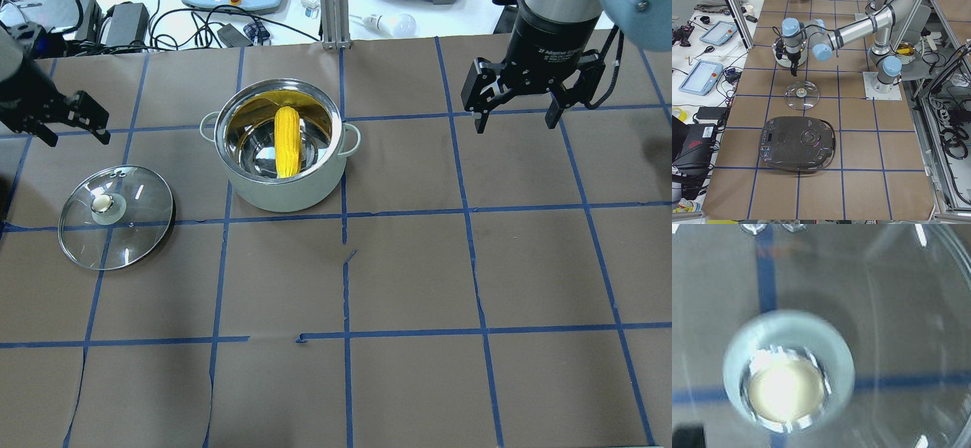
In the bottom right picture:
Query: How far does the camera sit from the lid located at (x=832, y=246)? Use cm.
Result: 29.3 cm.
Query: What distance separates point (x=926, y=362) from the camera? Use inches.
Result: 12.1 in.
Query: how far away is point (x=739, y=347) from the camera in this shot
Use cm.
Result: 29.8 cm.
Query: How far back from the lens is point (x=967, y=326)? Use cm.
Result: 30.4 cm.
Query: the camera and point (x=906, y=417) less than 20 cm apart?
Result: No.
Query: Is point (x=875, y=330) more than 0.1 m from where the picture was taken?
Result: Yes.
